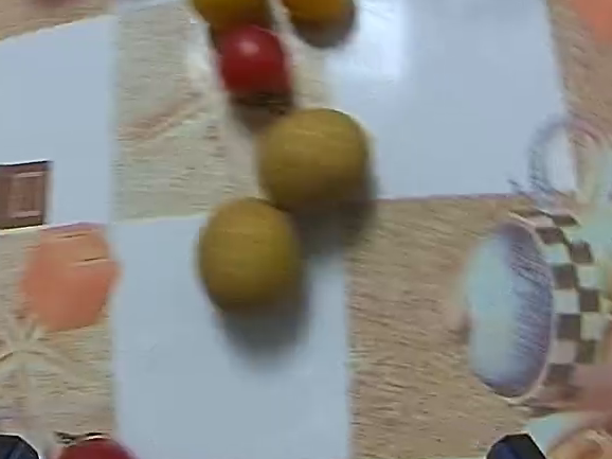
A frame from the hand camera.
- Distance of the pale round fruit @ 249,244 from the lens (centimetres)?
- 14.6 centimetres.
- Estimate the pale round fruit @ 249,244's real width, not how big it looks in the image. (in centimetres)
- 2.4 centimetres.
